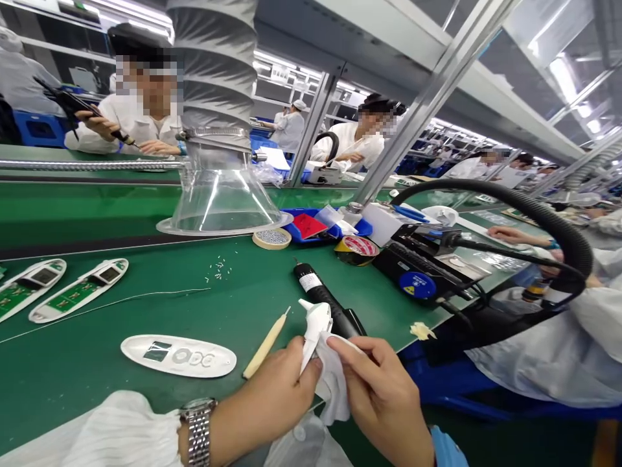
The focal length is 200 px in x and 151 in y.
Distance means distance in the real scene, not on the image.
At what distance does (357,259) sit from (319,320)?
0.227m

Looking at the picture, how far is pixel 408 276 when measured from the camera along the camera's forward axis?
1.366ft

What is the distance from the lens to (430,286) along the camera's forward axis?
0.390 metres

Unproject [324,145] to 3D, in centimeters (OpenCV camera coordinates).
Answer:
(7.3, -72.9, 129.3)

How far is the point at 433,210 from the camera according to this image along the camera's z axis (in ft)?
2.153

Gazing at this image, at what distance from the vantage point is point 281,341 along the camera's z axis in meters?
0.261

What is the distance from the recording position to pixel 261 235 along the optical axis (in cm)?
44.4

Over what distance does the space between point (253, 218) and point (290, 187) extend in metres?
0.673

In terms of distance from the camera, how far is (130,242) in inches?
13.93

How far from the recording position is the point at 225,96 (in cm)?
18.4

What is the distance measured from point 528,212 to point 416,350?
86.5 cm

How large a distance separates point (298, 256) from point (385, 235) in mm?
257

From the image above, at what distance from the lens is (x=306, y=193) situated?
0.982 metres

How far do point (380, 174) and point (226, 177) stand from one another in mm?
428

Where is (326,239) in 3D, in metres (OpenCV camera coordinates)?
(0.030, 0.015, 0.451)

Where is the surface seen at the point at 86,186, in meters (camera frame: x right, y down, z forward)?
(-0.838, -0.234, 0.629)

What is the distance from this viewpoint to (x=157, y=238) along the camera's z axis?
14.82 inches

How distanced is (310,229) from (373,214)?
212 mm
